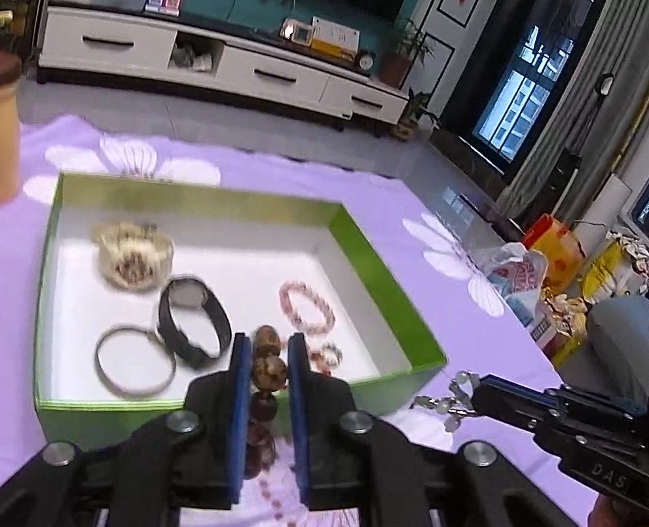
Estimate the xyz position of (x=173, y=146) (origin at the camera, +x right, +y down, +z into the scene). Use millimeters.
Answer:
(-205, -161, 509)

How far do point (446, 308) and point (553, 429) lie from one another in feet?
1.071

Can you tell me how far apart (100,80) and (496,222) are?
7.367ft

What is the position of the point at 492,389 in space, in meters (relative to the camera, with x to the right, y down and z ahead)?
(0.097, 0.071, 0.207)

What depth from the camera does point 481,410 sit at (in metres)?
0.210

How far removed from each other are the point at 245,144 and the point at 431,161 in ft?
4.993

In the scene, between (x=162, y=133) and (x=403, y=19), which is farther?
(x=403, y=19)

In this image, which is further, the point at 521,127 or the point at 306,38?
the point at 521,127

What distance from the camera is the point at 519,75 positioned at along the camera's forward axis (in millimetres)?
2661

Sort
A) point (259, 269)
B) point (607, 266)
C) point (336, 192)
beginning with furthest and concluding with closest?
point (607, 266) → point (336, 192) → point (259, 269)

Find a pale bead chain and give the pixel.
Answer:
[446,395]

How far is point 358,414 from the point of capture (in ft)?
0.279

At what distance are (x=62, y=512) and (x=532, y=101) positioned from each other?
3274mm

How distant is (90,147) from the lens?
425mm

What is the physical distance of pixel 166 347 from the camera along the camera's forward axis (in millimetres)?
282

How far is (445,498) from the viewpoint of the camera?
0.069 meters

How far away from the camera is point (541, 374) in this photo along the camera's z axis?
0.483 metres

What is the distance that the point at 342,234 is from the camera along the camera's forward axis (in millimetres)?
414
